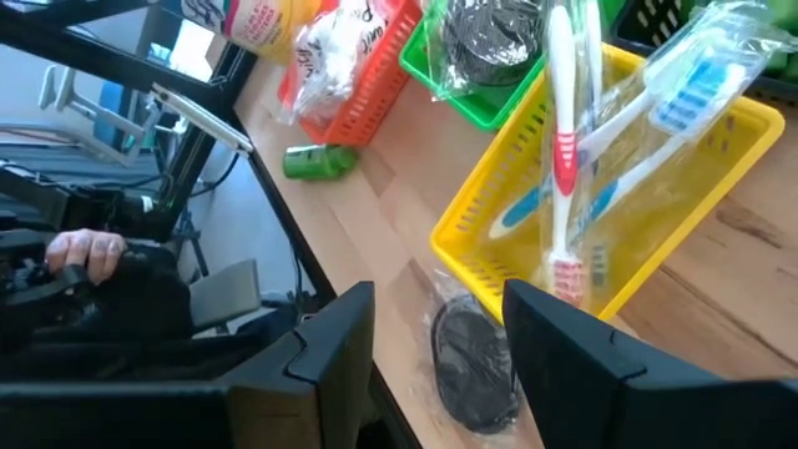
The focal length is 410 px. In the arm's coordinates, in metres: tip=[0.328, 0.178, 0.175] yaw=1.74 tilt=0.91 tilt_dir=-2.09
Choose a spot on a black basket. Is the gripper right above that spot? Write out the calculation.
Black basket: at (646, 24)
Spot straight below the gripper: (612, 293)
Error right in the picture: about 0.026 m
Error up in the picture: about 0.144 m
Picture right, in the arm's axes = (cos(yaw), sin(yaw)) = (cos(1.74), sin(1.74)) = (-0.168, 0.986)
Picture up, in the arm's axes = (-sin(yaw), cos(yaw)) = (-0.986, -0.168)
Move = error right * picture right + error up * picture up = 0.026 * (-0.168, 0.986) + 0.144 * (-0.986, -0.168) = (-0.146, 0.001) m
Goal = tip + move = (0.328, 0.178) + (-0.146, 0.001) = (0.182, 0.179) m
Distance to move = sqrt((-0.146)^2 + 0.001^2) = 0.146 m
Lined up (within 0.02 m)? 0.146 >= 0.02, so no
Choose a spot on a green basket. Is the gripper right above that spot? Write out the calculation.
Green basket: at (486, 106)
Spot straight below the gripper: (612, 293)
Error right in the picture: about -0.076 m
Error up in the picture: about 0.130 m
Picture right, in the arm's axes = (cos(yaw), sin(yaw)) = (cos(1.74), sin(1.74)) = (-0.168, 0.986)
Picture up, in the arm's axes = (-sin(yaw), cos(yaw)) = (-0.986, -0.168)
Move = error right * picture right + error up * picture up = -0.076 * (-0.168, 0.986) + 0.130 * (-0.986, -0.168) = (-0.115, -0.097) m
Goal = tip + move = (0.328, 0.178) + (-0.115, -0.097) = (0.213, 0.081) m
Distance to move = sqrt((-0.115)^2 + (-0.097)^2) = 0.150 m
Lined up (within 0.02 m)? 0.150 >= 0.02, so no
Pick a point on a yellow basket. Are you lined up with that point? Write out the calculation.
Yellow basket: at (486, 261)
Spot straight below the gripper: (612, 293)
Error right in the picture: about -0.085 m
Error up in the picture: about 0.022 m
Picture right, in the arm's axes = (cos(yaw), sin(yaw)) = (cos(1.74), sin(1.74)) = (-0.168, 0.986)
Picture up, in the arm's axes = (-sin(yaw), cos(yaw)) = (-0.986, -0.168)
Move = error right * picture right + error up * picture up = -0.085 * (-0.168, 0.986) + 0.022 * (-0.986, -0.168) = (-0.007, -0.088) m
Goal = tip + move = (0.328, 0.178) + (-0.007, -0.088) = (0.321, 0.090) m
Distance to move = sqrt((-0.007)^2 + (-0.088)^2) = 0.088 m
Lined up (within 0.02 m)? 0.088 >= 0.02, so no
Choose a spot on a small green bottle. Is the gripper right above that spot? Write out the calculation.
Small green bottle: at (317, 162)
Spot straight below the gripper: (612, 293)
Error right in the picture: about -0.279 m
Error up in the picture: about 0.133 m
Picture right, in the arm's axes = (cos(yaw), sin(yaw)) = (cos(1.74), sin(1.74)) = (-0.168, 0.986)
Picture up, in the arm's axes = (-sin(yaw), cos(yaw)) = (-0.986, -0.168)
Move = error right * picture right + error up * picture up = -0.279 * (-0.168, 0.986) + 0.133 * (-0.986, -0.168) = (-0.084, -0.297) m
Goal = tip + move = (0.328, 0.178) + (-0.084, -0.297) = (0.244, -0.119) m
Distance to move = sqrt((-0.084)^2 + (-0.297)^2) = 0.309 m
Lined up (within 0.02 m)? 0.309 >= 0.02, so no
